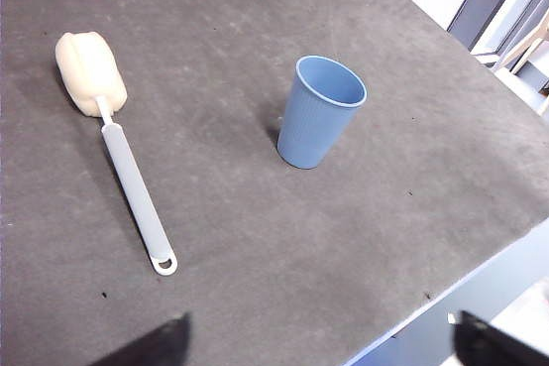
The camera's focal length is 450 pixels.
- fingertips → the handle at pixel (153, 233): 11.9 inches
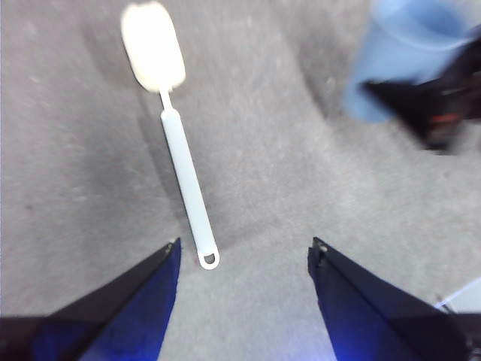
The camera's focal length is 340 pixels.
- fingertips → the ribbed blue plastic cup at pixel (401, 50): 8.9 inches
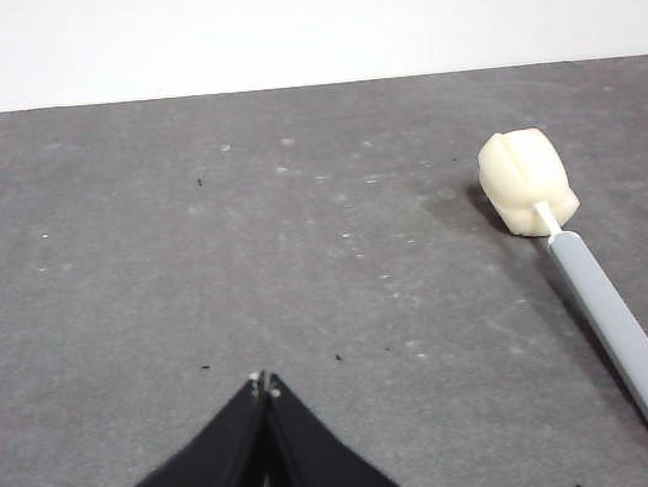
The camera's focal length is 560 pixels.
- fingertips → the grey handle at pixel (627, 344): 9.1 inches
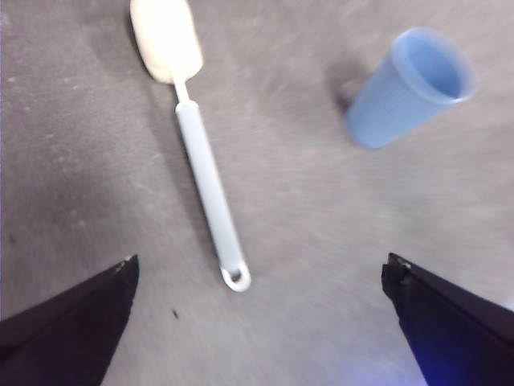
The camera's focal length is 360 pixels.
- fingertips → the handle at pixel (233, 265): 6.6 inches
